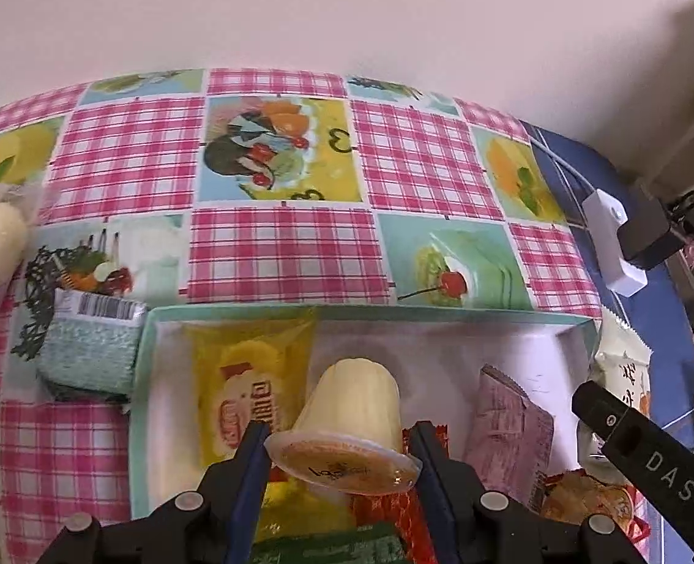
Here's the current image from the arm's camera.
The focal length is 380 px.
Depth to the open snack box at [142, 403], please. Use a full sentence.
The photo places the open snack box at [142, 403] at a depth of 5.7 inches.

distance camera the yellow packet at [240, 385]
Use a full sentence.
The distance from the camera to the yellow packet at [240, 385] is 5.5 inches.

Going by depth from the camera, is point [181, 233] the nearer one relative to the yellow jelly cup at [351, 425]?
No.

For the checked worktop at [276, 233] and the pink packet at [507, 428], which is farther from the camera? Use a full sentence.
Given the checked worktop at [276, 233] and the pink packet at [507, 428], the farther one from the lens is the checked worktop.

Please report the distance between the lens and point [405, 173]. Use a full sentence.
Point [405, 173] lies at roughly 11.6 inches from the camera.

